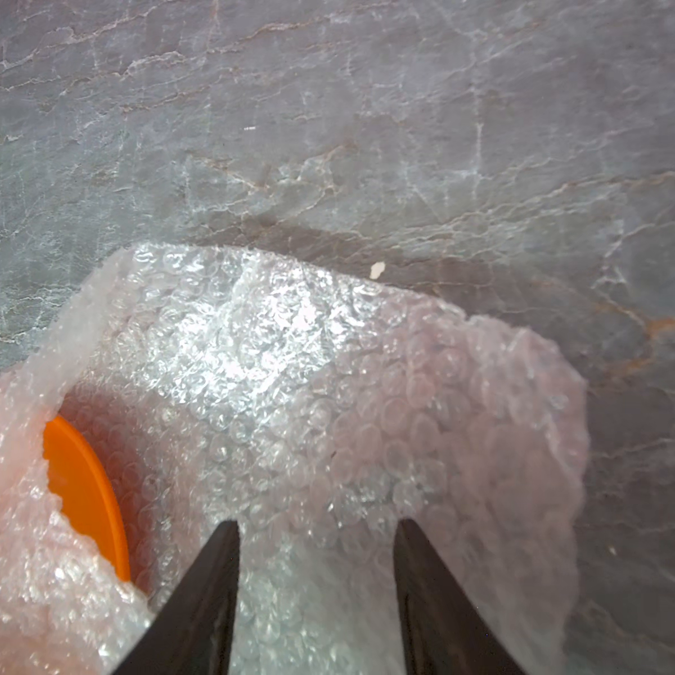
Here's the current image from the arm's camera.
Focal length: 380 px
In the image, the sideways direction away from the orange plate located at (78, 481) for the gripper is right.
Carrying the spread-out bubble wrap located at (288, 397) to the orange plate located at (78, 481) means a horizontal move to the left in the frame.
